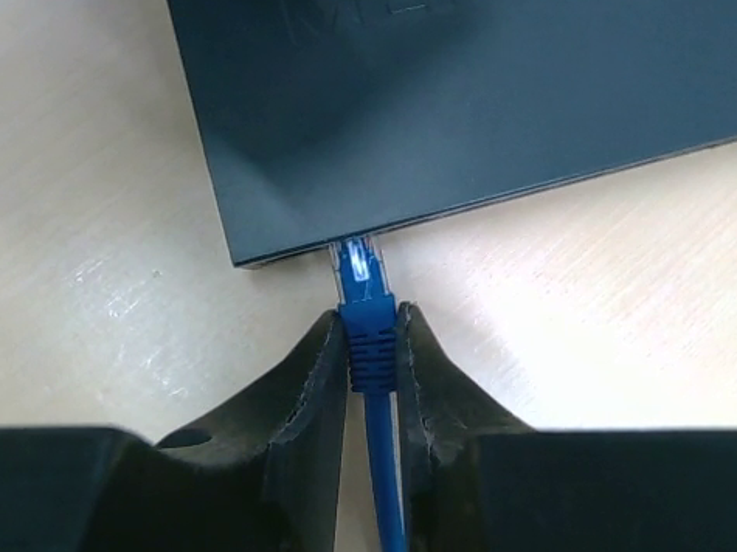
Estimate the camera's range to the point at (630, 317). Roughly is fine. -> The point at (630, 317) sits about 159 millimetres away.
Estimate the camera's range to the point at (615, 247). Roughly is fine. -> The point at (615, 247) sits about 159 millimetres away.
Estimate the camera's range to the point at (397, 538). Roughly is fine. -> The point at (397, 538) sits about 145 millimetres away.
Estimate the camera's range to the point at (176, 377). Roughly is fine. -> The point at (176, 377) sits about 153 millimetres away.
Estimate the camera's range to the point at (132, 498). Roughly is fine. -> The point at (132, 498) sits about 36 millimetres away.
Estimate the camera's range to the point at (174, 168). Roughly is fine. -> The point at (174, 168) sits about 154 millimetres away.
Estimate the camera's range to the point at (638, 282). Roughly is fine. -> The camera is 159 millimetres from the point at (638, 282).
